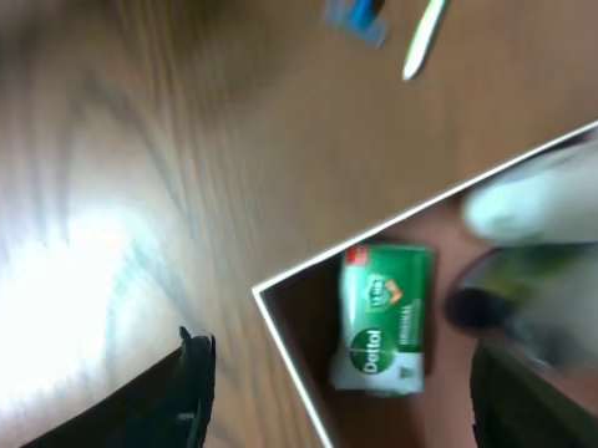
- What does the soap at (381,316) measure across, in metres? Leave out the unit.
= 0.050
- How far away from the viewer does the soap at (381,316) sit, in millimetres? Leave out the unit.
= 234
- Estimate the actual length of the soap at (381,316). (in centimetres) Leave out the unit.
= 8.8
